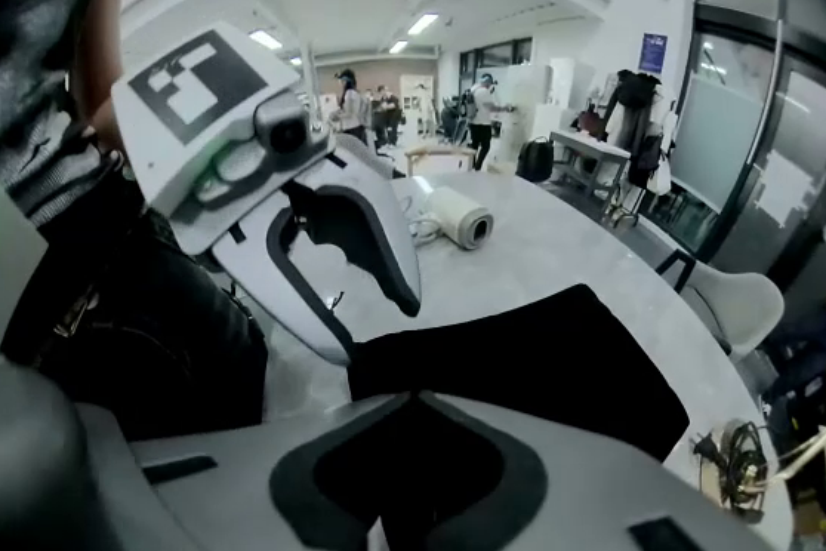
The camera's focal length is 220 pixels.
Grasp planning: width of the hair dryer in millimetres?
Answer:
Around 72 millimetres
